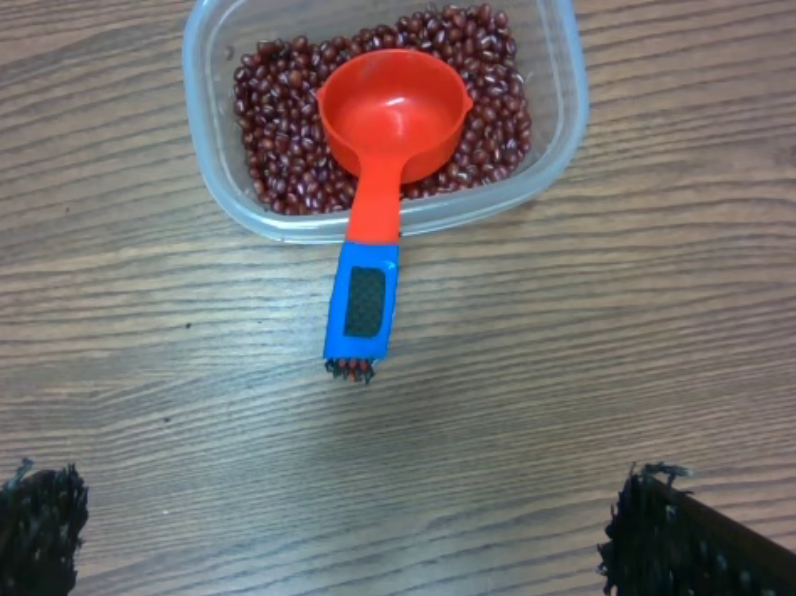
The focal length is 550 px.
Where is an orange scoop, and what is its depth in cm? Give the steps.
Position in the image: (394, 100)
Edges: (335, 157), (461, 130)
Size in pixels = √((461 - 335)² + (157 - 130)²) = 129 px
Actual size ≈ 5.6 cm
Depth = focal length · actual size / size in pixels = 550 · 5.6 / 129 = 23.9 cm
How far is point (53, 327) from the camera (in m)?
0.293
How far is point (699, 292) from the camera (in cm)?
29.0
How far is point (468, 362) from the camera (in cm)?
29.0
